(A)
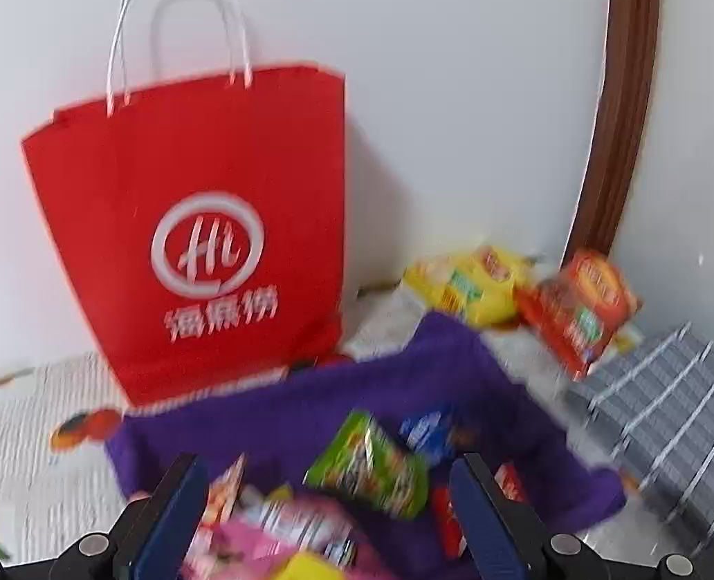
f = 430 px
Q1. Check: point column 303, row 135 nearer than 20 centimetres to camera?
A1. no

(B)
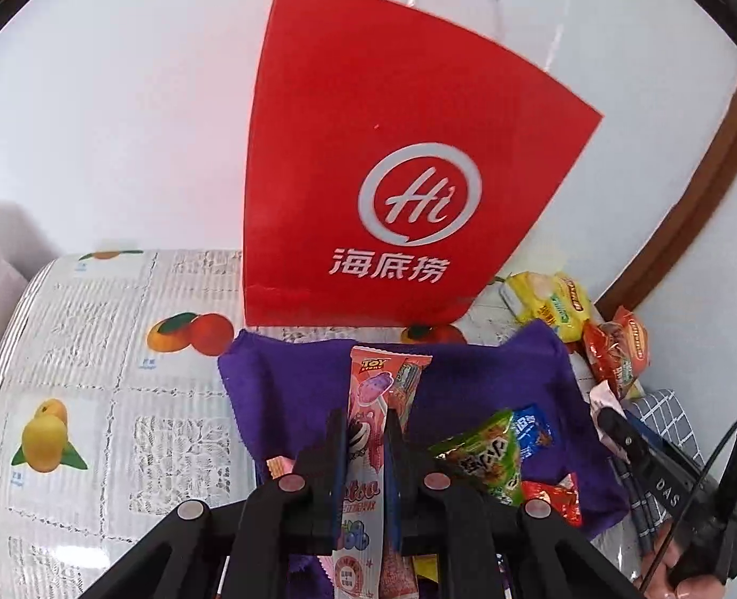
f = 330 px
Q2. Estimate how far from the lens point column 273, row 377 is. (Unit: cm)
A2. I'd say 22.8 centimetres.

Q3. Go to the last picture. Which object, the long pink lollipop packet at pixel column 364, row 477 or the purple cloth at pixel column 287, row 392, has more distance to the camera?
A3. The purple cloth.

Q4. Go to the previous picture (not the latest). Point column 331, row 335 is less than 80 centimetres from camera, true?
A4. yes

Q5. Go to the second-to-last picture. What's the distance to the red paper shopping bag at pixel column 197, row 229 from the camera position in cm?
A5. Depth: 28.5 centimetres.

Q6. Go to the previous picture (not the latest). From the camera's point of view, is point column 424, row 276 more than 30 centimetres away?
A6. yes

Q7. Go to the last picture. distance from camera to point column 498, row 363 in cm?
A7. Around 30.4 centimetres.

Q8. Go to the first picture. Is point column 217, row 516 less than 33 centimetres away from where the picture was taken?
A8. yes

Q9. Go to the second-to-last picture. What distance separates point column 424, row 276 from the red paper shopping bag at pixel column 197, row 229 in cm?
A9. The distance is about 26.4 centimetres.

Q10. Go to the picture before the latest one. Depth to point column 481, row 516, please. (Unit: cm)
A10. 8.2 centimetres or so.

